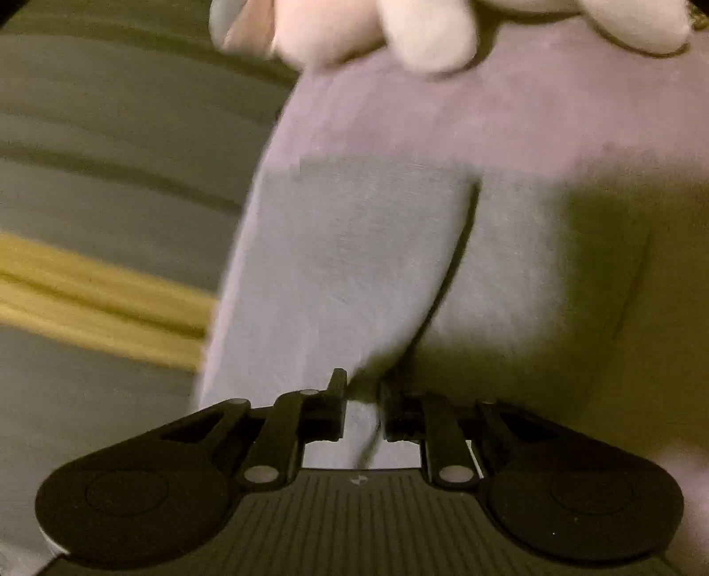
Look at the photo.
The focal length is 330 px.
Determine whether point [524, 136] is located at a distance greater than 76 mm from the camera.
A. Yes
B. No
A. Yes
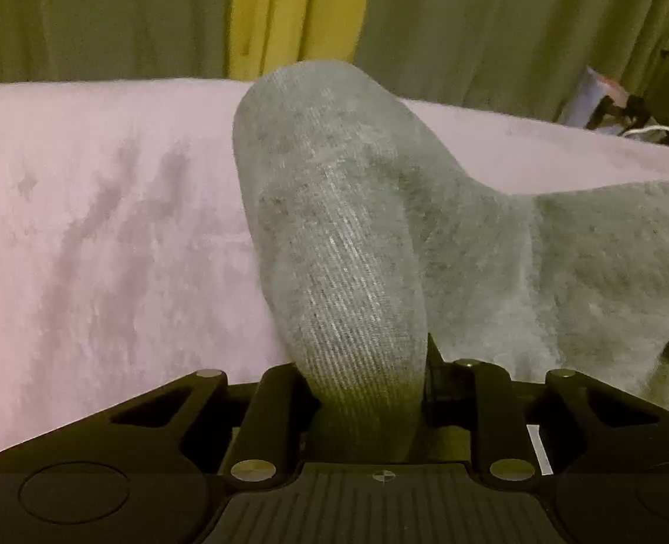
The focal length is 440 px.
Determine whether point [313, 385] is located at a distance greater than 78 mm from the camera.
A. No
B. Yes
B. Yes
